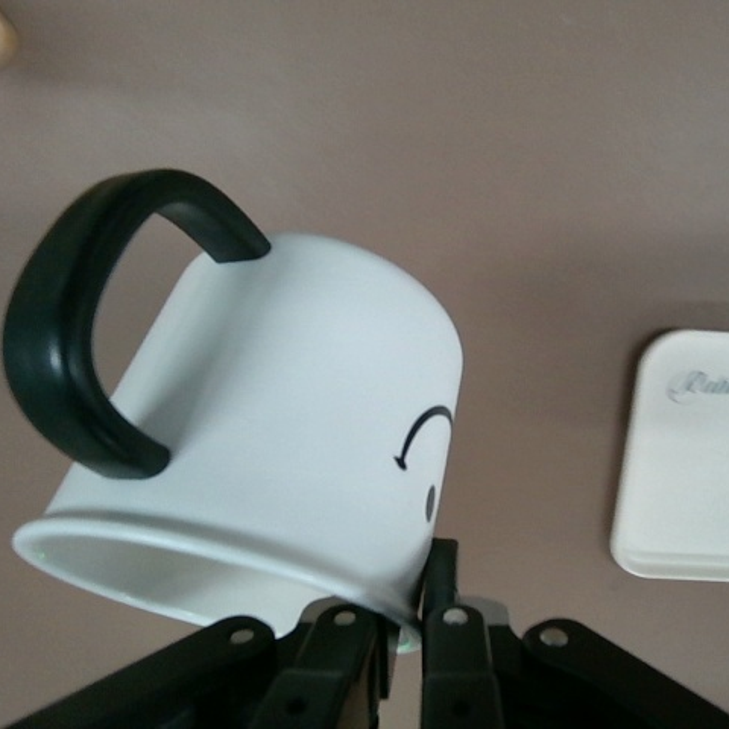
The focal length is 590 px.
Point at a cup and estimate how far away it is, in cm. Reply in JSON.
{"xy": [255, 474], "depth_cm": 10.6}
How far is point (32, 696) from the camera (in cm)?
57.3
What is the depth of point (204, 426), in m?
0.11
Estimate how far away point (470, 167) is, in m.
0.42
